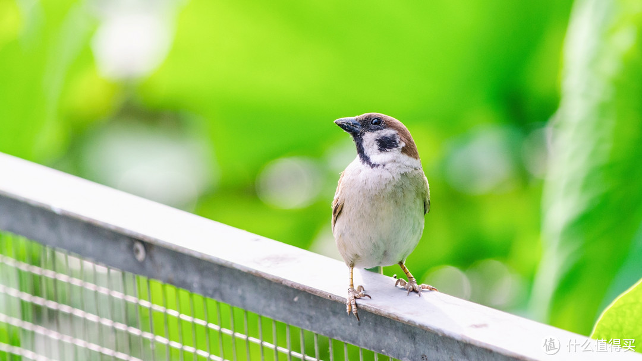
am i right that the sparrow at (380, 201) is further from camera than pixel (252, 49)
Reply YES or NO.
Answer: NO
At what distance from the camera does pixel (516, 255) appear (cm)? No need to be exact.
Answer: 70 centimetres
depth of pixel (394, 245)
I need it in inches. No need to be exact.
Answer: 24 inches
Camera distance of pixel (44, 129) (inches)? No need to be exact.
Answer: 30 inches
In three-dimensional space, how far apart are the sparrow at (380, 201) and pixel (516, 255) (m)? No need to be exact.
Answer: 0.14 metres
